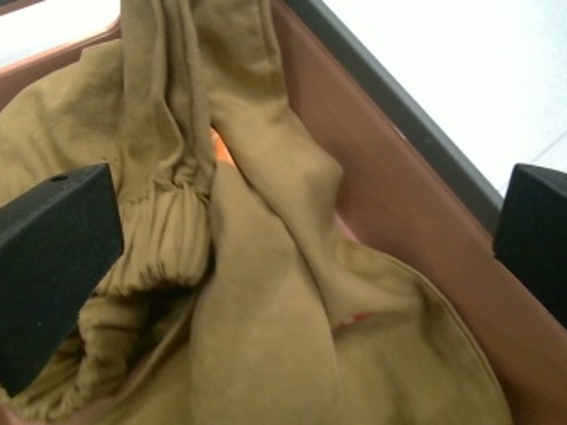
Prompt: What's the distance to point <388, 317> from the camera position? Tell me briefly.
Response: Roughly 18.0 centimeters from the viewpoint.

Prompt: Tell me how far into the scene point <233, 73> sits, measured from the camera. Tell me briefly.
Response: Looks like 15.3 centimeters.

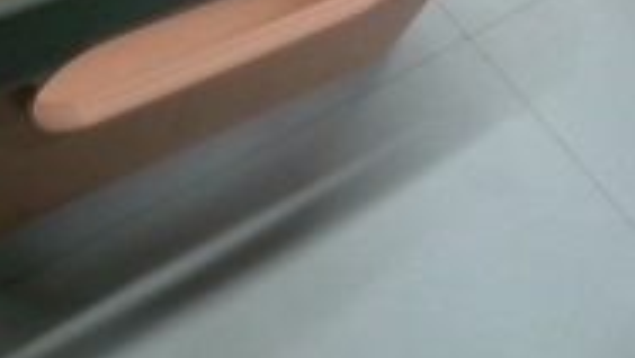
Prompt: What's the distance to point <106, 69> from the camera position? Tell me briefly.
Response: Roughly 19.3 centimeters from the viewpoint.

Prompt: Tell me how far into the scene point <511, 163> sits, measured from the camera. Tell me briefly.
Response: Looks like 21.4 centimeters.

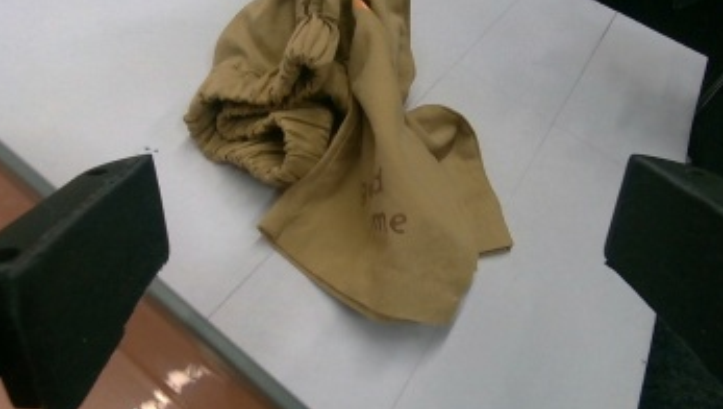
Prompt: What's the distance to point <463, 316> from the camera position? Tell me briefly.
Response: Roughly 24.1 centimeters from the viewpoint.

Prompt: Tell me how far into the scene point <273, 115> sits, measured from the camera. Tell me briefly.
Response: Looks like 23.3 centimeters.

